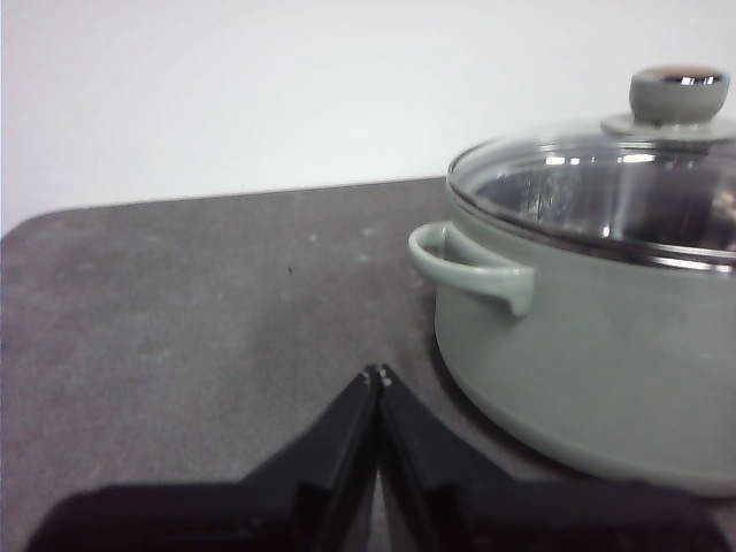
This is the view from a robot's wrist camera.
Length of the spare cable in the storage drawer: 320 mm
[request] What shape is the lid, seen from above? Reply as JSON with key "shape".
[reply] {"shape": "round"}
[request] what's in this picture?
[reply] A pale grey-green pot with a glass lid sits on a dark surface in front of a plain white background, with dark gripper fingers at the bottom of the frame.
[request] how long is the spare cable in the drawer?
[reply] The spare cable is 320 mm long.
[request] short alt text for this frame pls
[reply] Lidded pot on a dark tabletop
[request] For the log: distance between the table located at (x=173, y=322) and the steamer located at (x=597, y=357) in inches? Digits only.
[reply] 13.6
